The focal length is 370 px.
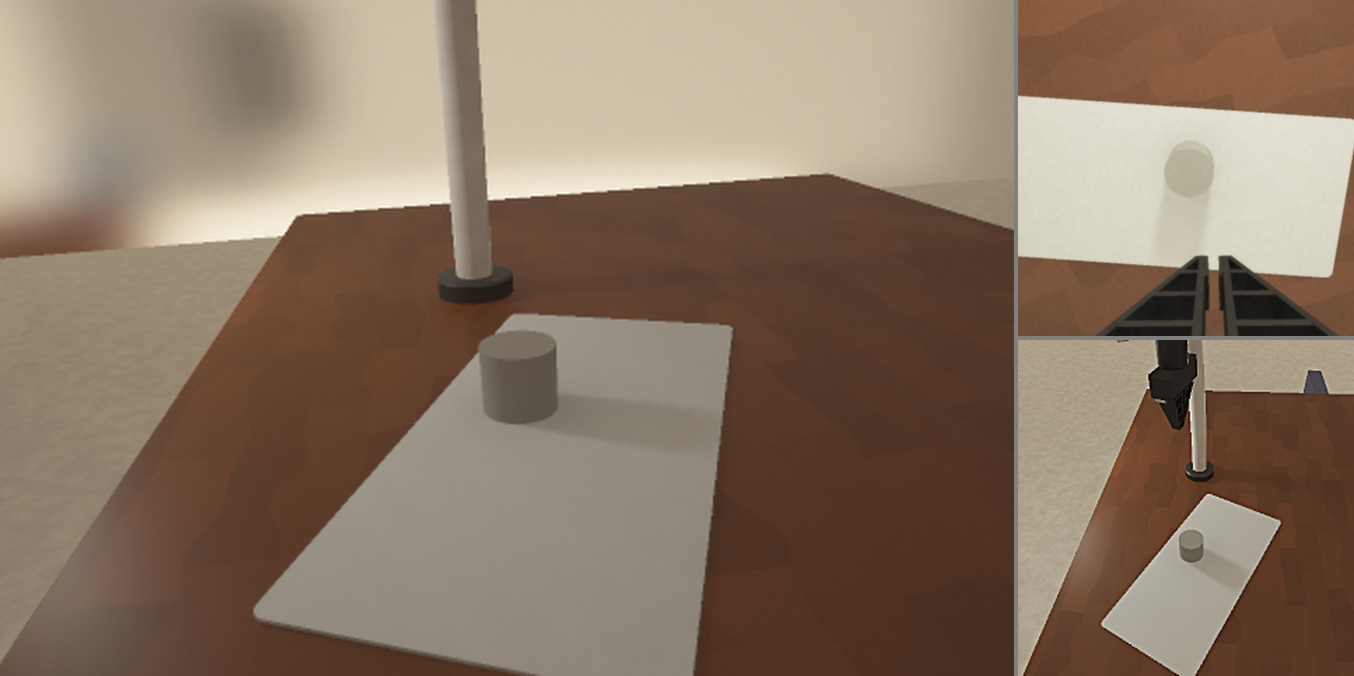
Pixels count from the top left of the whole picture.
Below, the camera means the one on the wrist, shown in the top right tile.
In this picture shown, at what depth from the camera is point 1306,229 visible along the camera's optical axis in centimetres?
51.3

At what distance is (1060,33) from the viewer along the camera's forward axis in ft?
1.546

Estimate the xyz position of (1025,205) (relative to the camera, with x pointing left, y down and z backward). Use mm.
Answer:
(222, 51, -529)

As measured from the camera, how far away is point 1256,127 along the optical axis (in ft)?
1.583

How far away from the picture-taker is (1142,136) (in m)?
0.495

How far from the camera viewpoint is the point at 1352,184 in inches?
19.52

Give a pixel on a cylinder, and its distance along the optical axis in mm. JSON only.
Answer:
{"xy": [1189, 169], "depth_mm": 446}

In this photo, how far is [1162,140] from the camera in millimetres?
494

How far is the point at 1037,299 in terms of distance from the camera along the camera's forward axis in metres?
0.568

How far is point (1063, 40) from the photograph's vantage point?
1.552ft
